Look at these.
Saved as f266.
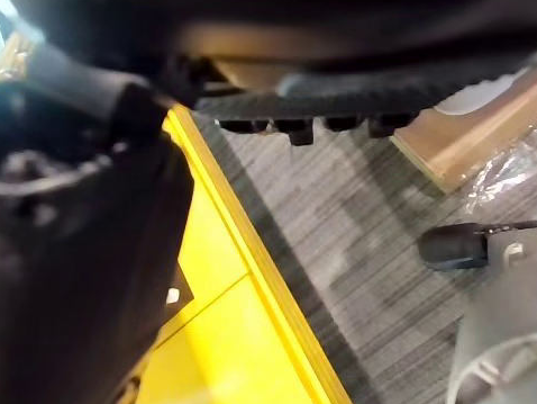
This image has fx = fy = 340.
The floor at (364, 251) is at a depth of 66.9 cm.
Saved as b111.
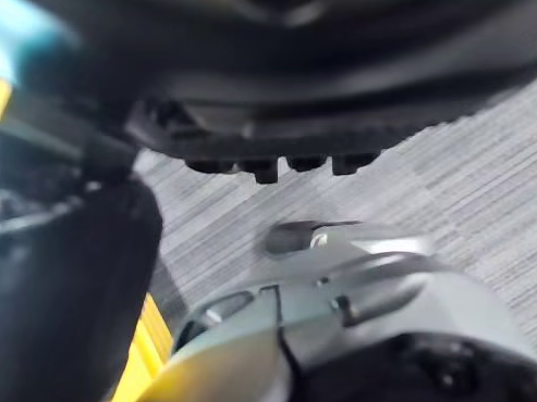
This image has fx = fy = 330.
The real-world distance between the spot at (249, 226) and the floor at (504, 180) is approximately 47.1 cm.
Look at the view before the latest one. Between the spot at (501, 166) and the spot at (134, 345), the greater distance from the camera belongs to the spot at (501, 166).
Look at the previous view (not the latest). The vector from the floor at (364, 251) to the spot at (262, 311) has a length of 26.5 cm.
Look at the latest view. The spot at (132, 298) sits 6.9 cm from the camera.
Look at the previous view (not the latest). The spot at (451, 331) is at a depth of 58.4 cm.
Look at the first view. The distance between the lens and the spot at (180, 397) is 55.6 cm.
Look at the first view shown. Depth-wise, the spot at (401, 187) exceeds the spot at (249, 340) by 13.8 cm.
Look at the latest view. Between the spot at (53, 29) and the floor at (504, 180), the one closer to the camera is the spot at (53, 29).
